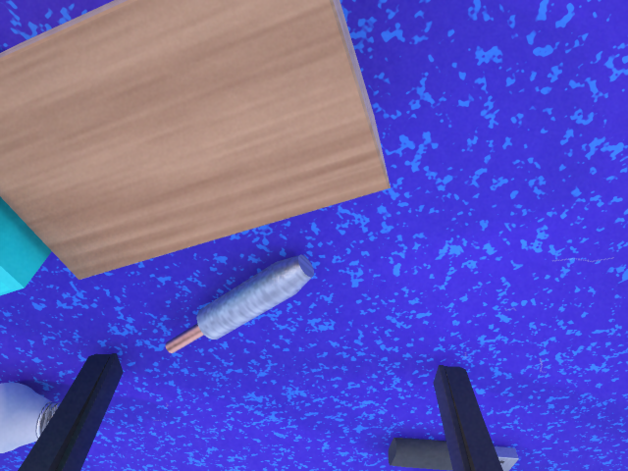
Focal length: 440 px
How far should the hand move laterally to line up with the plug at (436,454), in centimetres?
Right by 5.8 cm.
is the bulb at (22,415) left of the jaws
Yes.
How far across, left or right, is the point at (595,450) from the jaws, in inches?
Right by 4.9 in.
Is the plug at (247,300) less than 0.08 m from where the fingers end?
Yes.
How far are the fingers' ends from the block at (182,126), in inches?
3.9 in.
